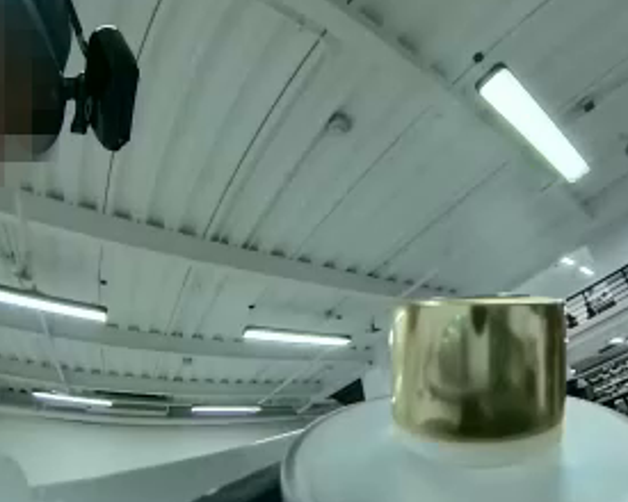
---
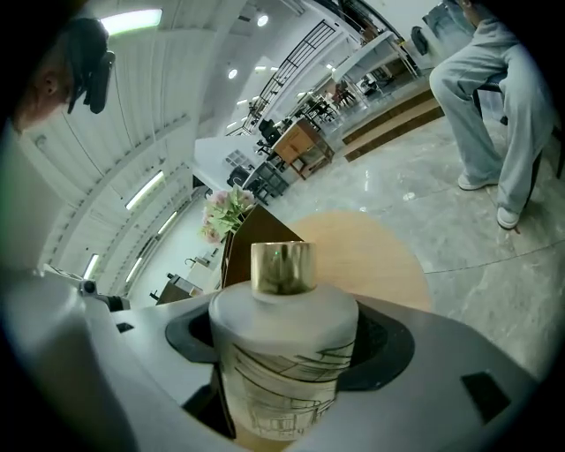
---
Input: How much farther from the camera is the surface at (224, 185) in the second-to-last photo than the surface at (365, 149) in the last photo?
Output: 1.20m.
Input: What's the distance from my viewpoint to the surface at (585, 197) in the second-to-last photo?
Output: About 2.48m.
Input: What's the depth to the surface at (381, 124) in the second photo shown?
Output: About 1.05m.
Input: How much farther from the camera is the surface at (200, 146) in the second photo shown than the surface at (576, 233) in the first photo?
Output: 1.13m.
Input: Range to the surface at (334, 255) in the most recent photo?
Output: About 0.18m.
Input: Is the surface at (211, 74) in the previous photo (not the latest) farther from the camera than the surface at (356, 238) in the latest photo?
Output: Yes.
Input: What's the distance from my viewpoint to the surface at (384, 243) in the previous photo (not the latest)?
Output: About 2.95m.
